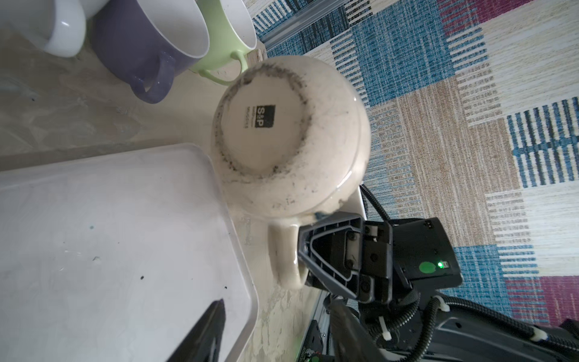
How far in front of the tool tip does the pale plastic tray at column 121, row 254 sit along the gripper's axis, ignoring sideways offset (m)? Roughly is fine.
0.08
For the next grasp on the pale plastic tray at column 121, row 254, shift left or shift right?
left
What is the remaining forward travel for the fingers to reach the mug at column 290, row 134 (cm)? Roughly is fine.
3
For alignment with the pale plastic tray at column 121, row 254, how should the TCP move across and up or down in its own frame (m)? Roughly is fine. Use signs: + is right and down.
(-0.14, 0.06)
